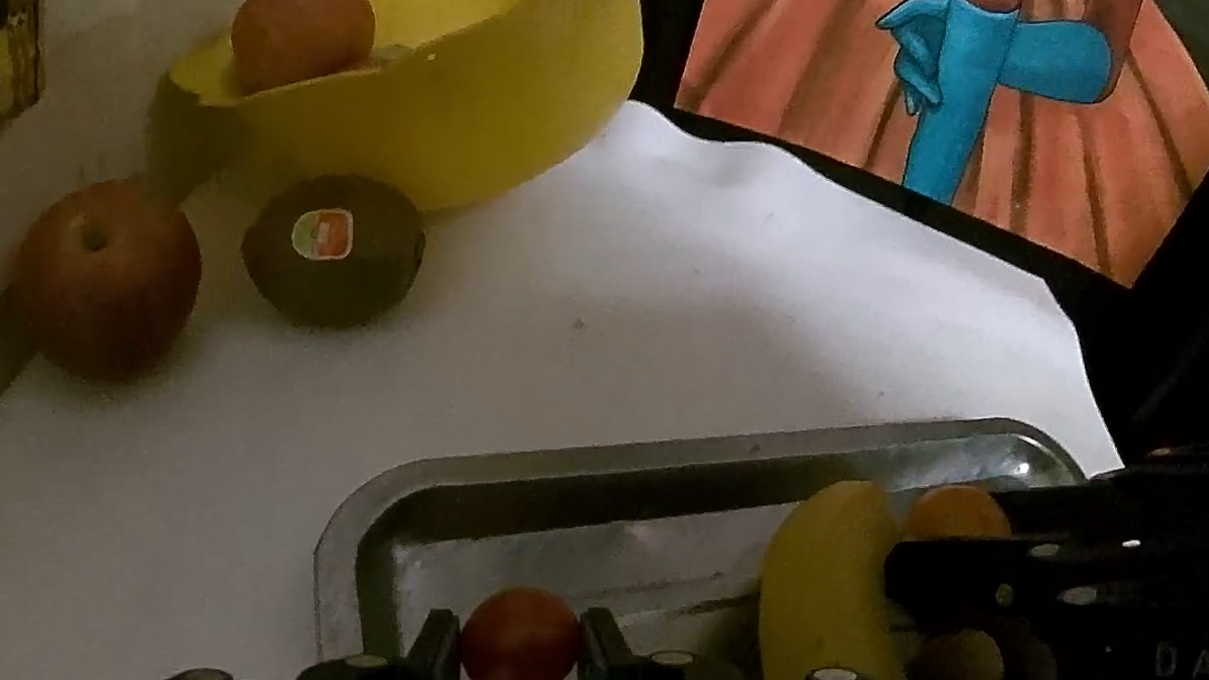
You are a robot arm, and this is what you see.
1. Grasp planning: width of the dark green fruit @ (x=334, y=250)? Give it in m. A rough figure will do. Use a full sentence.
A gripper closing on the dark green fruit @ (x=334, y=250) needs an opening of about 0.06 m.
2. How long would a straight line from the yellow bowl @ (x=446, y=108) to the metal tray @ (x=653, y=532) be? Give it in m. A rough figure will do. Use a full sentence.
The direct distance between the yellow bowl @ (x=446, y=108) and the metal tray @ (x=653, y=532) works out to 0.16 m.
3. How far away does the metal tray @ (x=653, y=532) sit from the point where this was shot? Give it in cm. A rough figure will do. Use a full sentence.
Along the camera's viewing axis, the metal tray @ (x=653, y=532) is 23 cm out.
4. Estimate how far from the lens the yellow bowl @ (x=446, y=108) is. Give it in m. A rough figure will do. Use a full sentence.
Along the camera's viewing axis, the yellow bowl @ (x=446, y=108) is 0.24 m out.
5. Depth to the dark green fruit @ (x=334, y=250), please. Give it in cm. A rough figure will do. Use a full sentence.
The distance from the camera to the dark green fruit @ (x=334, y=250) is 24 cm.
